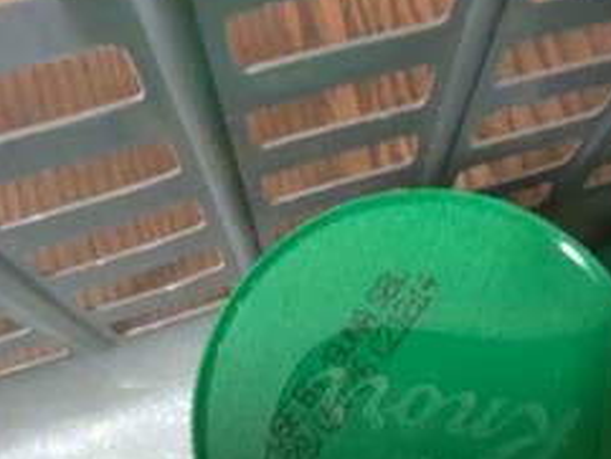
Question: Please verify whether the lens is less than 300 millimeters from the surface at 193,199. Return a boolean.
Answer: true

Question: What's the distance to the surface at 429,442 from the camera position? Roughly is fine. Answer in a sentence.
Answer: The surface at 429,442 has a depth from the camera of 111 millimeters.

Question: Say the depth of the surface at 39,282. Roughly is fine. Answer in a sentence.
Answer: The z-distance from the camera to the surface at 39,282 is 137 millimeters.

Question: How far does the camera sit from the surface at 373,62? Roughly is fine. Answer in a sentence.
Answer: Along the camera's viewing axis, the surface at 373,62 is 101 millimeters out.

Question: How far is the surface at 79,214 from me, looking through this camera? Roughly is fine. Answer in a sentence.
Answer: The distance between the camera and the surface at 79,214 comes out to 118 millimeters.

